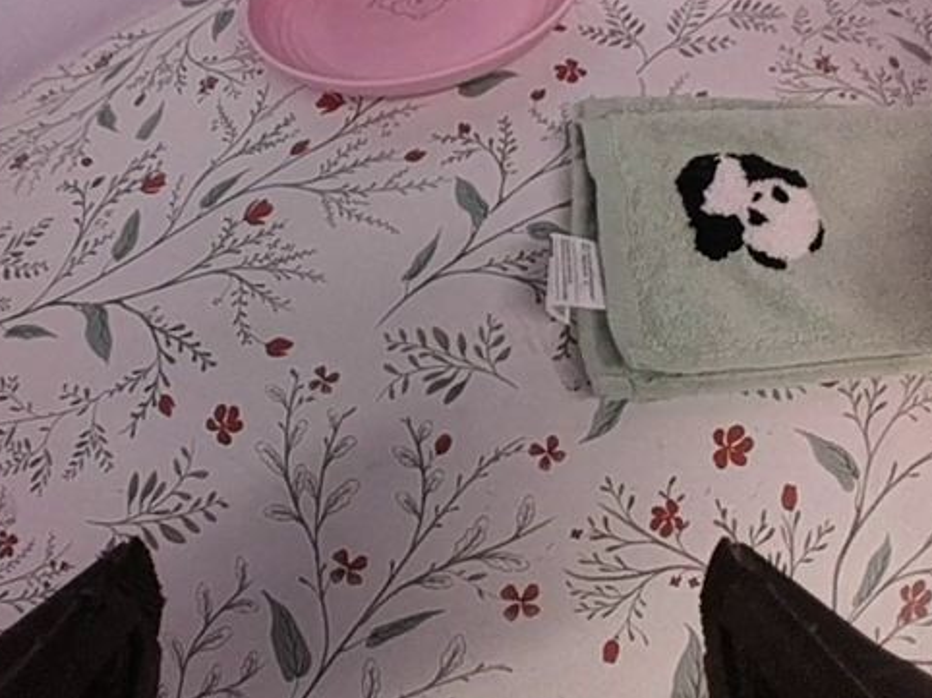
Does moving the green towel near (x=786, y=244) to the image centre require increasing its x-coordinate?

no

Would the NumPy slice img[:, img.shape[1] // 2:] include the black-and-white panda motif?

yes

